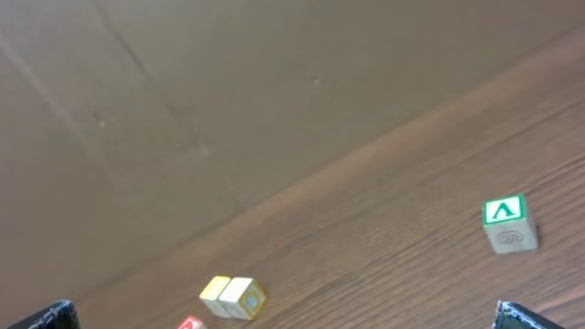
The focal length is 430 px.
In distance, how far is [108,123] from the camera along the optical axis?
608 mm

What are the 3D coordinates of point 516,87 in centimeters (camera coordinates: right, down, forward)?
(27.7, -9.6, 53.1)

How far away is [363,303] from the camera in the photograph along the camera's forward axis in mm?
365

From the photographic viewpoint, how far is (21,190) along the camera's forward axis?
2.116 feet

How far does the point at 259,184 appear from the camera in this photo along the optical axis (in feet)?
2.129

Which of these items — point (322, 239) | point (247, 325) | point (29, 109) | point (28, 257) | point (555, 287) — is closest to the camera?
point (555, 287)

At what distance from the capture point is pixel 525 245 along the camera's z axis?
1.043 feet

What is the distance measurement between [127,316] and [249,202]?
0.236 m

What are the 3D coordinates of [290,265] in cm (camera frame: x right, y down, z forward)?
(-0.2, 11.2, 47.3)

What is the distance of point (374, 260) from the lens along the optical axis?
15.89 inches

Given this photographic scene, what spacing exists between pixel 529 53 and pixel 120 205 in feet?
2.081

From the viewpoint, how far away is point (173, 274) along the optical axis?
0.615 meters

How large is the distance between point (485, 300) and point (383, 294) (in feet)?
0.280

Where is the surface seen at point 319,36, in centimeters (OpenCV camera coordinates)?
(3.5, -17.1, 56.8)

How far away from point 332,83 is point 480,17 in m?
0.211

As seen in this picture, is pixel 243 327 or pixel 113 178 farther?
pixel 113 178

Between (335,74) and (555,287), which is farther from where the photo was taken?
(335,74)

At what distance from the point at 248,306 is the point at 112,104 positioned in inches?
13.98

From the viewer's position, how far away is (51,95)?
0.590 meters

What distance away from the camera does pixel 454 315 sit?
0.307 meters

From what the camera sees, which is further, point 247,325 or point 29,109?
point 29,109

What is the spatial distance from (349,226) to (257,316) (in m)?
0.139

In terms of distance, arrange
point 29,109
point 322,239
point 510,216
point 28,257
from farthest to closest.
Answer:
point 28,257
point 29,109
point 322,239
point 510,216
